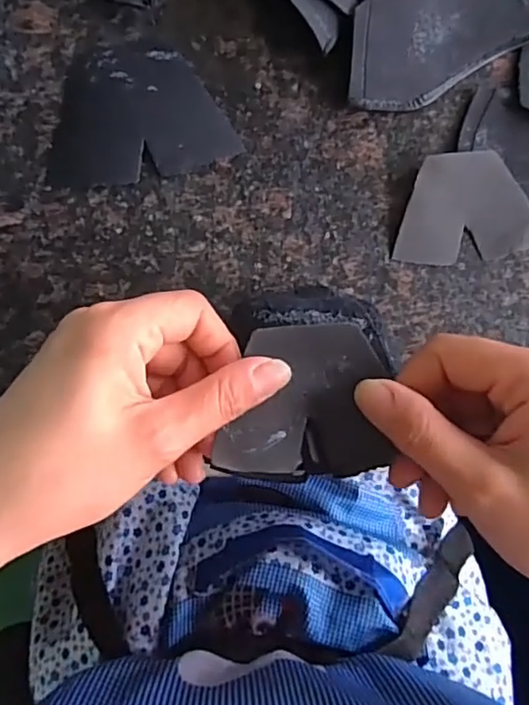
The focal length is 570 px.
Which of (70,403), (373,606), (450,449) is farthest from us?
(373,606)

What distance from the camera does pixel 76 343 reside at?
208 mm

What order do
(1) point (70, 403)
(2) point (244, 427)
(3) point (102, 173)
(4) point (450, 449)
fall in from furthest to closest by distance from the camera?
(3) point (102, 173) > (2) point (244, 427) > (4) point (450, 449) > (1) point (70, 403)

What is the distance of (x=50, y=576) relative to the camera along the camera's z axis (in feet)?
1.446

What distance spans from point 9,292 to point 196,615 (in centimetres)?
23.3

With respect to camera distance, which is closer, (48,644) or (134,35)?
(134,35)

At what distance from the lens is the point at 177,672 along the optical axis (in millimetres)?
300

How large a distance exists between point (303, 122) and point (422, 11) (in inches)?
3.62

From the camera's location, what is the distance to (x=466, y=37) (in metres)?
0.320

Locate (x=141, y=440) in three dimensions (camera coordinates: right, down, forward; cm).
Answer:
(-4.6, 3.2, 21.2)

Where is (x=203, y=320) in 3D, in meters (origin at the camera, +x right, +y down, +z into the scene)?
(-0.026, -0.014, 0.241)

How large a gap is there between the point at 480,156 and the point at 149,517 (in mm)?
320

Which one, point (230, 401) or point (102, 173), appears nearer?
point (230, 401)

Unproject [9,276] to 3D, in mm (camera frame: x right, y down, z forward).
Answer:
(-136, -41, 296)

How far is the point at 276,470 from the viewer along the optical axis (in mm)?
251

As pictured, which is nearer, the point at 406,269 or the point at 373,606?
the point at 406,269

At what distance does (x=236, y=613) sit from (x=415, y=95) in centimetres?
33.6

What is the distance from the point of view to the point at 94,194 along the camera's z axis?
0.301 metres

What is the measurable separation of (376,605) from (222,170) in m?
0.285

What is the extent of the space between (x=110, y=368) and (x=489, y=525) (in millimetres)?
154

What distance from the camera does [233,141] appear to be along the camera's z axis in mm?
310

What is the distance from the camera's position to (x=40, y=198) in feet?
0.973

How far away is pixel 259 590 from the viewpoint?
0.376 m
